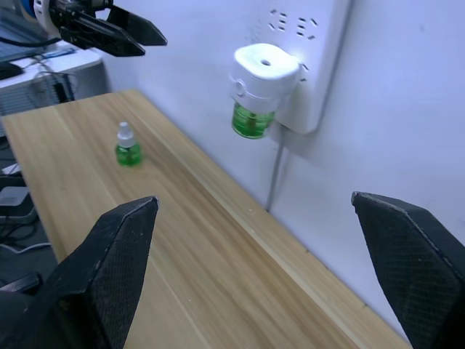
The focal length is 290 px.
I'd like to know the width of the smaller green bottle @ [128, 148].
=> 3.3 centimetres.
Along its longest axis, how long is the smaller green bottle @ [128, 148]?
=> 7.6 centimetres.
